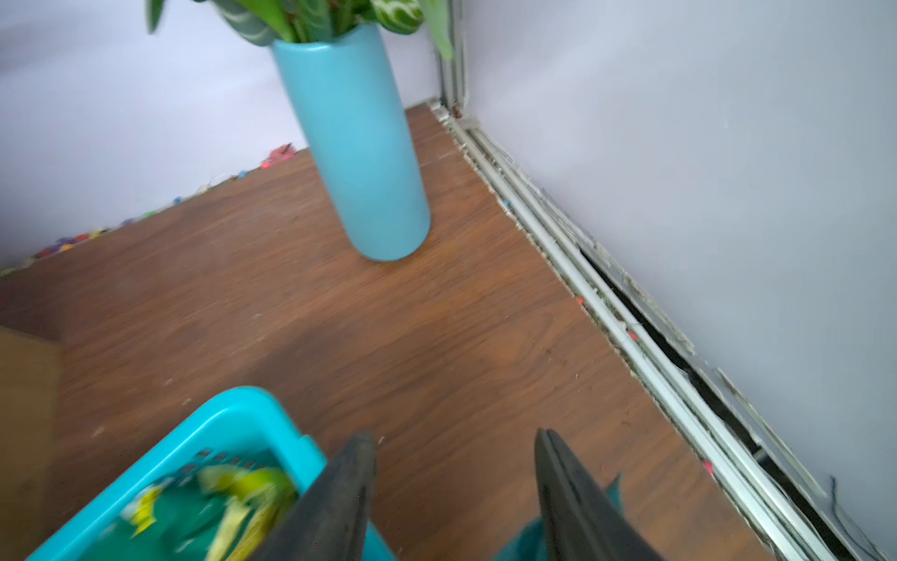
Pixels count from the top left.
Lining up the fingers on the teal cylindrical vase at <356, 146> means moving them 7.7 centimeters left and 6.1 centimeters up.
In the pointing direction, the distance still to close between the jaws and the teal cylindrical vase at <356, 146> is 20.6 centimeters.
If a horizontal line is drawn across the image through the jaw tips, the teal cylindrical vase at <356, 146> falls above it.
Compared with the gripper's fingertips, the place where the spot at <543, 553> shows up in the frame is lower.
